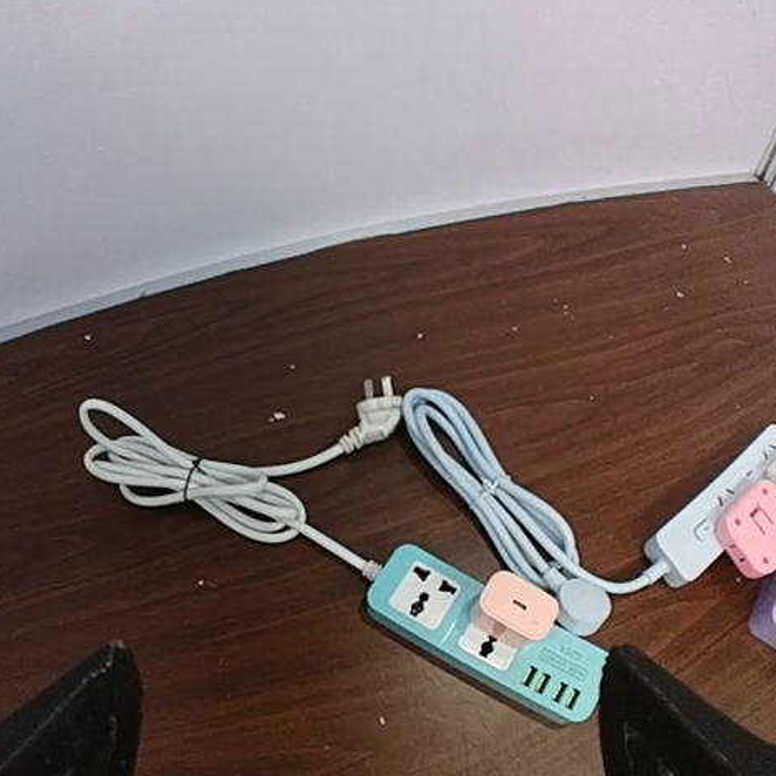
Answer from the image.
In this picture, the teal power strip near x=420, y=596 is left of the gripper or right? Right.
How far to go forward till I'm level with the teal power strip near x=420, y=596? 182 mm.
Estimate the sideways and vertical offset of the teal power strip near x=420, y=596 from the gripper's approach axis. Right by 31 mm, down by 158 mm.
